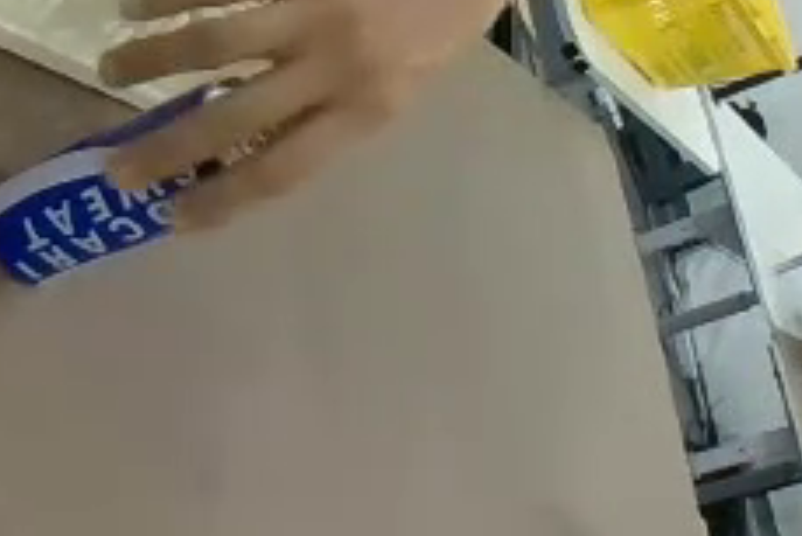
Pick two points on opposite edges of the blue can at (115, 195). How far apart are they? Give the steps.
Physical span ≈ 5.2 cm
Edges: (91, 139), (139, 248)
Span in the image = √((139 - 91)² + (248 - 139)²) = 119 px
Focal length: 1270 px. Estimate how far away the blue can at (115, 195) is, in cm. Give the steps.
Distance = focal length · physical span / span in the image = 1270 · 5.2 / 119 = 55.5 cm
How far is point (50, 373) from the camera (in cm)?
54.6
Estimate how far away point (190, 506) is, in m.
0.605
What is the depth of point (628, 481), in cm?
116.5
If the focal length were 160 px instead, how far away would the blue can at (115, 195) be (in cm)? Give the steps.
Distance = focal length · physical span / span in the image = 160 · 5.2 / 119 = 7.0 cm
